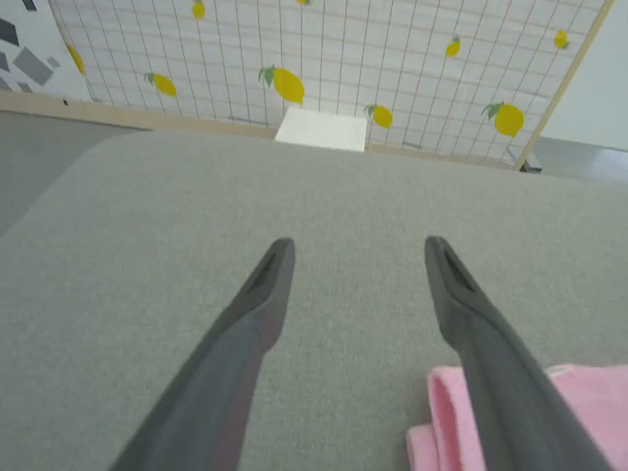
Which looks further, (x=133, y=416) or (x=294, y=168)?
(x=294, y=168)

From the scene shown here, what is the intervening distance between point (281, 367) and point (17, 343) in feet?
0.632

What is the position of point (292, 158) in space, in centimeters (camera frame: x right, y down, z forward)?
(-2.5, -9.5, 40.6)

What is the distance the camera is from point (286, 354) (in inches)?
9.51

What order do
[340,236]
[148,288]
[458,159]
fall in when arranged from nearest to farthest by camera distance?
[148,288] < [340,236] < [458,159]

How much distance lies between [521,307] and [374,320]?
0.129 m

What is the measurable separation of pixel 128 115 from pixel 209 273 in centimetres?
93.3

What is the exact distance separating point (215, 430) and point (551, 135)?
4.234ft

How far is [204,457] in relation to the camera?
57 mm

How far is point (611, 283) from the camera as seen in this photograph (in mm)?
285

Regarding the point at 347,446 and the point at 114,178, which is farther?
the point at 114,178

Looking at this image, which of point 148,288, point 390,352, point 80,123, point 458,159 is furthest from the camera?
point 80,123

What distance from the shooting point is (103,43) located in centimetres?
84.8

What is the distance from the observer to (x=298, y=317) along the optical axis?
0.849 ft

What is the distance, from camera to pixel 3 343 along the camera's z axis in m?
0.253

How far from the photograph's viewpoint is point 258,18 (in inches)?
29.24

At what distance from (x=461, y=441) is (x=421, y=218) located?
0.680 feet

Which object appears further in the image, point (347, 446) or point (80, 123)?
point (80, 123)

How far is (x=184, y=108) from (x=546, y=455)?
106.9 centimetres

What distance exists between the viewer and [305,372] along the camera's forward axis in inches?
9.19

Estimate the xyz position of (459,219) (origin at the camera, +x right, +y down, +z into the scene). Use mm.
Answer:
(153, -18, 335)

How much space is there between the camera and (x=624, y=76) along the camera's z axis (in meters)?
0.832

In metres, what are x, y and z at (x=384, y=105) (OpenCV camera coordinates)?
(0.184, -0.344, 0.846)
